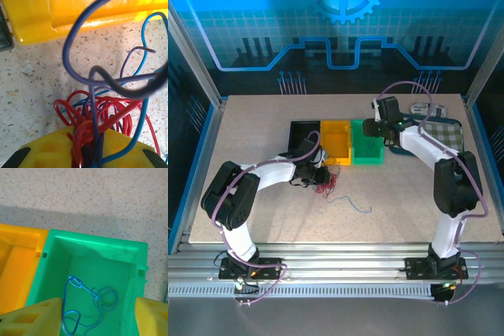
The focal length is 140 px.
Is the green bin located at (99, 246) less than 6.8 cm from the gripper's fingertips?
no
